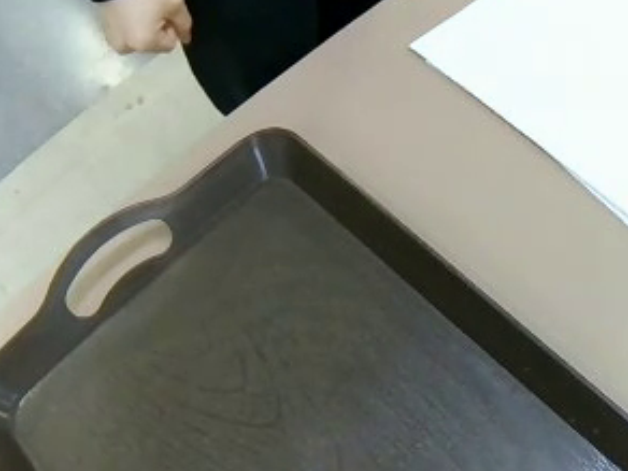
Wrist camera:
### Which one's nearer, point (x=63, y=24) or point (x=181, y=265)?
point (x=181, y=265)

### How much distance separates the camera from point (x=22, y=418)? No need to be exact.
48 cm

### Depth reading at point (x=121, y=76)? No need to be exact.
192 cm

